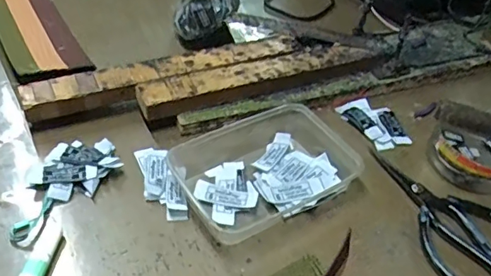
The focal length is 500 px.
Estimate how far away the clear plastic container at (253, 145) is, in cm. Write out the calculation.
Edge pixels: (189, 205), (335, 132)
Physical size ≈ 16.2 cm
Size in the image = sqrt((335 - 189)^2 + (205 - 132)^2) = 163 px
Depth = focal length * physical size / size in the image = 500 * 16.2 / 163 = 49.7 cm
